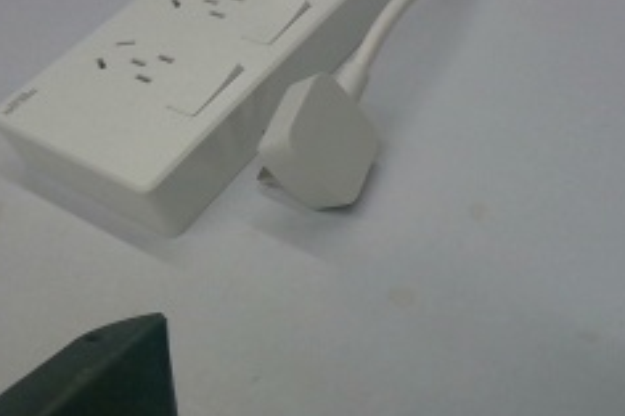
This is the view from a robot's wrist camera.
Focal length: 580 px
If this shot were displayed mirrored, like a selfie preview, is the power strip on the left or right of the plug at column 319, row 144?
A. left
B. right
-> B
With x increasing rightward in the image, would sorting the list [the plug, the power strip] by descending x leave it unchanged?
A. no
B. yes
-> B
